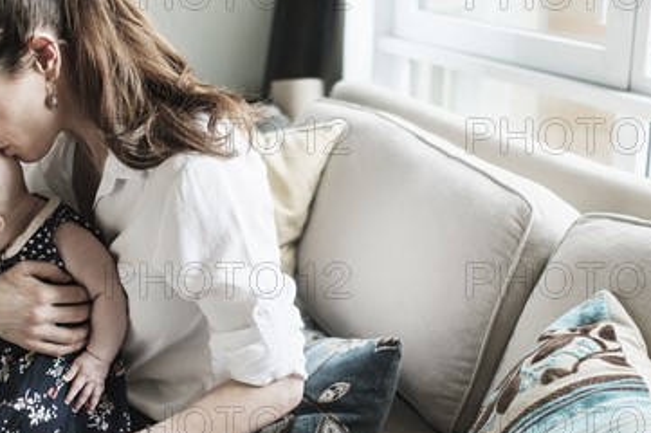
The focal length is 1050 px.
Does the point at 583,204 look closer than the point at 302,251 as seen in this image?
Yes

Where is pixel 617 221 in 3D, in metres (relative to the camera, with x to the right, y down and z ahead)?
(0.39, 0.01, 1.42)

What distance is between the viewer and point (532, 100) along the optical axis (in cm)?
258

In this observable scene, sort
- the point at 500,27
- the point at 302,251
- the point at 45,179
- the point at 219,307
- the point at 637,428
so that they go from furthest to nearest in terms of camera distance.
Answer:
1. the point at 500,27
2. the point at 302,251
3. the point at 45,179
4. the point at 219,307
5. the point at 637,428

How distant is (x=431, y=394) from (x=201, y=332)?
1.19 ft

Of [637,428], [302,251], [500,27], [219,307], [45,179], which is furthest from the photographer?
[500,27]

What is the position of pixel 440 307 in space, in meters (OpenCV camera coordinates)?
(0.17, 0.13, 1.54)

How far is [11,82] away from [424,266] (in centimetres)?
67

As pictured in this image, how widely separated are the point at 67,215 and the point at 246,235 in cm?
29

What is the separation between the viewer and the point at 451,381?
1.51 m

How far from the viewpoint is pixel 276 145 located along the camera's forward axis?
6.60 ft

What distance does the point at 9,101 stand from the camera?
132cm

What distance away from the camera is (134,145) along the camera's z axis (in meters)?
1.34

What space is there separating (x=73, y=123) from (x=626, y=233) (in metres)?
0.75

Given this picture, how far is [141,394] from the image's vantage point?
4.73 feet

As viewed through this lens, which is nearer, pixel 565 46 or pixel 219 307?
pixel 219 307

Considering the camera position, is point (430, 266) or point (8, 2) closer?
point (8, 2)

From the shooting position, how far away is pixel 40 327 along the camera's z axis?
136 cm

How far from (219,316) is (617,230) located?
1.75 feet

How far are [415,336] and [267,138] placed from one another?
23.8 inches

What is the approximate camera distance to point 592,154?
2.40m

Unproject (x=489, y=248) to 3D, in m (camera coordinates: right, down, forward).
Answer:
(0.24, 0.05, 1.52)

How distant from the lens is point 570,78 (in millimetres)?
2270
